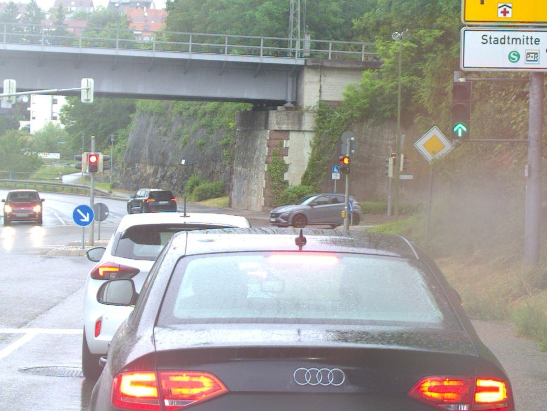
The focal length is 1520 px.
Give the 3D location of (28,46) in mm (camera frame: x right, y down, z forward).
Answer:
(-12450, -8041, 76894)

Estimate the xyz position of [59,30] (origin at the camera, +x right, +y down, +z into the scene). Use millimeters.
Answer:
(-10915, -8858, 77304)

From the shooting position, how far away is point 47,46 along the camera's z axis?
77.1 meters

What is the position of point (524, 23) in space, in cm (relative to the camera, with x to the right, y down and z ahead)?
(351, -251, 2130)

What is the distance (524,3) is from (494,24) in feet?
1.63

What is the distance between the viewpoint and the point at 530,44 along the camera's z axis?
69.8ft

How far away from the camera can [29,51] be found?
256ft

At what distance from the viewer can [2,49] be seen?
77616 millimetres

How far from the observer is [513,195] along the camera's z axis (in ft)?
88.2

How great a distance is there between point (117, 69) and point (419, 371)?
74.8 m

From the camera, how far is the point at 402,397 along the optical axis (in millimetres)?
5608

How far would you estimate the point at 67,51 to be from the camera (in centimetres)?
7843

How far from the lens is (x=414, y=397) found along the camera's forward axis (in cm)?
555

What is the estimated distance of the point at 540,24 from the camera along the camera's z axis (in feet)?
69.7

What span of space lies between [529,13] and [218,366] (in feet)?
53.9
